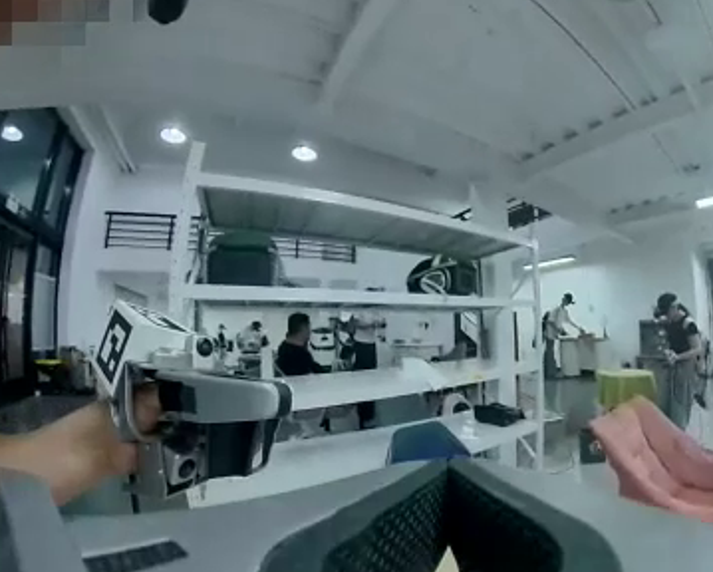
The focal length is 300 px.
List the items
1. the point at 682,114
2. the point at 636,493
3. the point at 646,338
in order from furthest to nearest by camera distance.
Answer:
the point at 646,338
the point at 682,114
the point at 636,493

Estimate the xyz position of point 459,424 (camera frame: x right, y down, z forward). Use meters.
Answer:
(0.675, 0.960, 1.845)

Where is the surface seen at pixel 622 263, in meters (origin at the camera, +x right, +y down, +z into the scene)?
(4.487, -0.507, 3.826)

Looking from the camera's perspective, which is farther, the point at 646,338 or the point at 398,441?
the point at 646,338

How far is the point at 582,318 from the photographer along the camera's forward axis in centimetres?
440.3

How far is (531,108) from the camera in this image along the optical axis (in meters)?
1.897

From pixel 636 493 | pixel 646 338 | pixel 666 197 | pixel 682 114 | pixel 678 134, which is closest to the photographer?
pixel 636 493

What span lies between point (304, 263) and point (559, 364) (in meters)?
6.286

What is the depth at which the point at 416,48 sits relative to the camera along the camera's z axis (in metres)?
1.609

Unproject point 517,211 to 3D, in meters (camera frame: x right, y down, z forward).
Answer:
(2.773, -1.397, 4.735)

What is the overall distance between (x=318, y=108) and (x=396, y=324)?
338.8cm

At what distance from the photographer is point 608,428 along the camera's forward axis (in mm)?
876

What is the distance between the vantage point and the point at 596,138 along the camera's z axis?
1.814m

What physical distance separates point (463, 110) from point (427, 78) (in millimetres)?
436

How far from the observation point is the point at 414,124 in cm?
229.4

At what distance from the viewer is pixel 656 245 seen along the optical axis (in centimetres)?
331.3

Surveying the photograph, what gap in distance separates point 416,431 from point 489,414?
0.791m

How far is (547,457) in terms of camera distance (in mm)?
2161

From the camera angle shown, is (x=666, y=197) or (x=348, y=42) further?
(x=666, y=197)

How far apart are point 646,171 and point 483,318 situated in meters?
2.576

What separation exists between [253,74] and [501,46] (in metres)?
1.617

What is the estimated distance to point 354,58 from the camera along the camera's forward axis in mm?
1504

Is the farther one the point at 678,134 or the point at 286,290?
the point at 678,134
